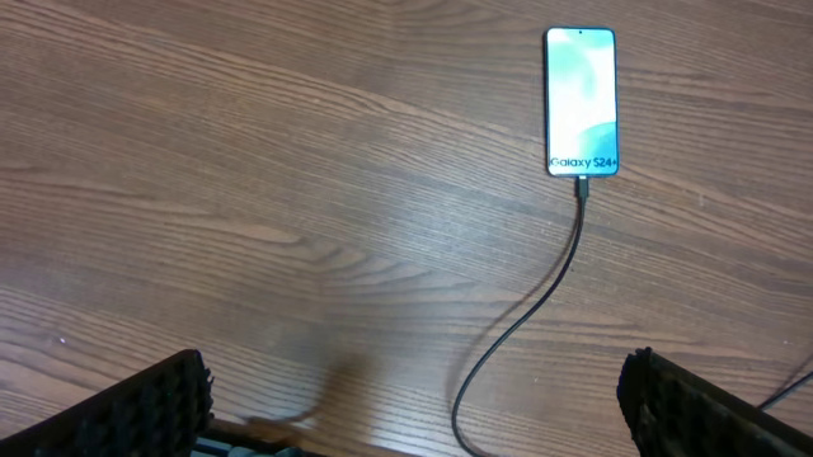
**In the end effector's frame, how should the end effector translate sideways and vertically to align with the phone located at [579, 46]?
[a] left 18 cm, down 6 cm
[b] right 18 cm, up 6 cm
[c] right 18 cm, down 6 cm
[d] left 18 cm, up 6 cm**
[b]

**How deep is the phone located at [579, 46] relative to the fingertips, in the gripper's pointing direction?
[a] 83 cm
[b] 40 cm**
[b]

